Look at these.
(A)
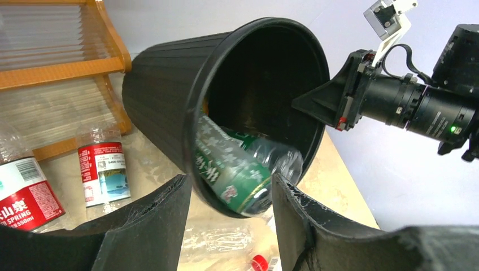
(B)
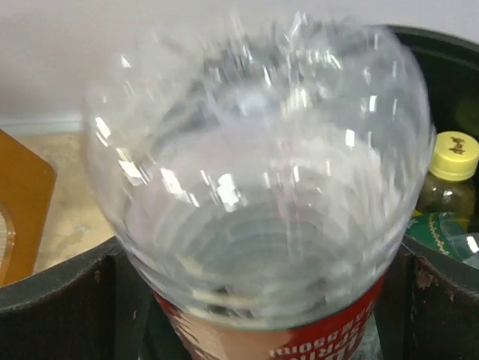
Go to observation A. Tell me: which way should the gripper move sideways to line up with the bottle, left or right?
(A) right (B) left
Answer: B
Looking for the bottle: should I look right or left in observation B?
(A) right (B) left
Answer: A
